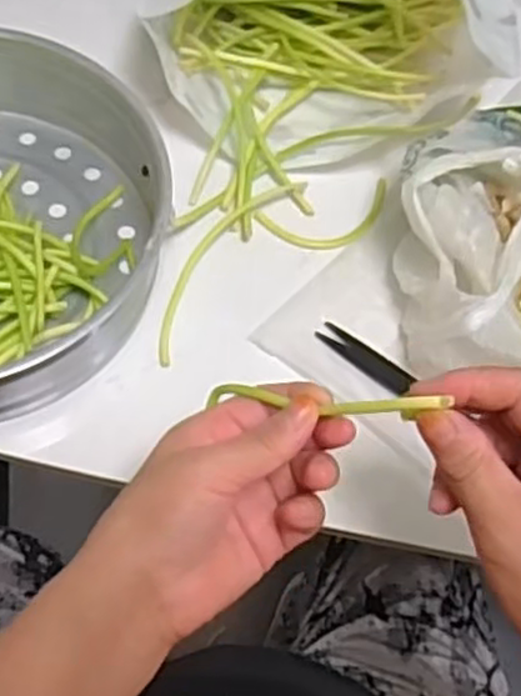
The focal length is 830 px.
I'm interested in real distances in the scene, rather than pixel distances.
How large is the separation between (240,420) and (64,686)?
0.434 ft

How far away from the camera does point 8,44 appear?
21.39 inches

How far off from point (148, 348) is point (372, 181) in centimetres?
19.9

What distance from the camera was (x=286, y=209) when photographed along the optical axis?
56.9 cm

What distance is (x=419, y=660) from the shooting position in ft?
1.91

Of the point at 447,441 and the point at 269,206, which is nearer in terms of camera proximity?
the point at 447,441

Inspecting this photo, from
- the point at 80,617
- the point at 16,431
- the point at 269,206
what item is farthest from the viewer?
the point at 269,206

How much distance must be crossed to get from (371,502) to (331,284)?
0.15 m

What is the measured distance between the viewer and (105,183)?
22.68 inches

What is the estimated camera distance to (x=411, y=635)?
60.0 centimetres

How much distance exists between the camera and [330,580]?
0.70 m

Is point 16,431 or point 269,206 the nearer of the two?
point 16,431

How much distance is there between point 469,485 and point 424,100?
332 mm

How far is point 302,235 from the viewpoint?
1.851 ft

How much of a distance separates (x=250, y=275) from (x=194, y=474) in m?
0.24

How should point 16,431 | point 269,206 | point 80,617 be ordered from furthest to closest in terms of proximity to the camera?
point 269,206, point 16,431, point 80,617

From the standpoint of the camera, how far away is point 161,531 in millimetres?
309

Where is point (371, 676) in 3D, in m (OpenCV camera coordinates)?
(0.079, 0.236, 0.570)

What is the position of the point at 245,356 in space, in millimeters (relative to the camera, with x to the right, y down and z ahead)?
(-10, 7, 512)

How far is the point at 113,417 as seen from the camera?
0.51 meters

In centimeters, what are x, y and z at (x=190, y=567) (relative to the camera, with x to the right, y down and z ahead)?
(-2.8, 8.7, 31.5)

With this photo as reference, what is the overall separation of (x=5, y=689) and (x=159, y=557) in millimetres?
75

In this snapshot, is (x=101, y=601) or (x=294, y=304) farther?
(x=294, y=304)
